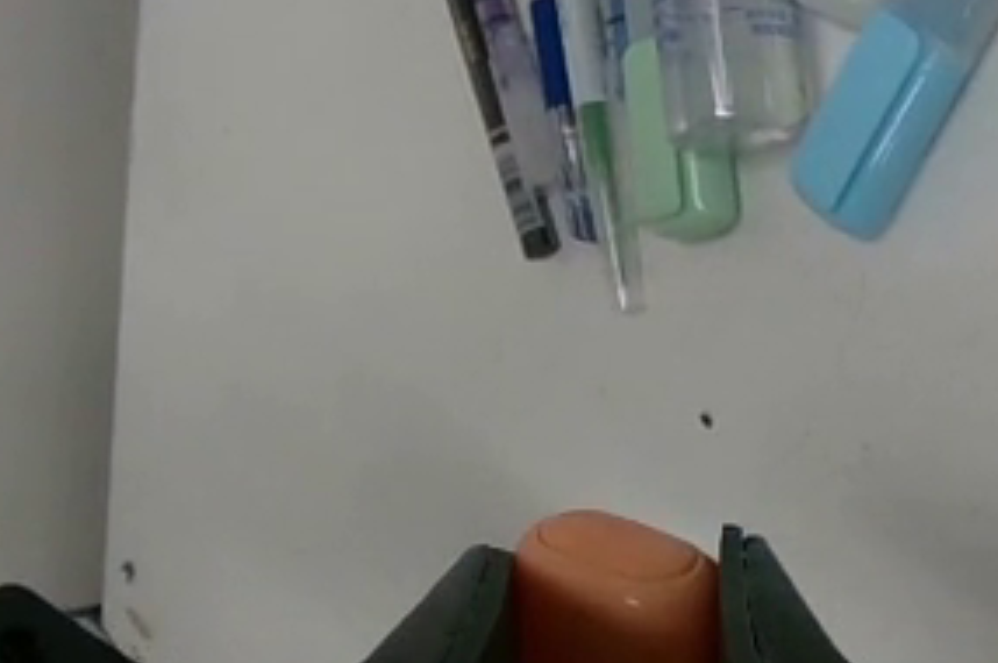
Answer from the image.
Camera-to-blue cap at (895, 92) range? [centimeters] 26.6 cm
The blue cap at (895, 92): how wide? [centimeters] 2.2 cm
What is the longest dimension of the blue cap at (895, 92)? [centimeters] 4.0 cm
how far is it the orange-capped highlighter at (615, 598) to the blue cap at (895, 92)
[centimeters] 15.8 cm
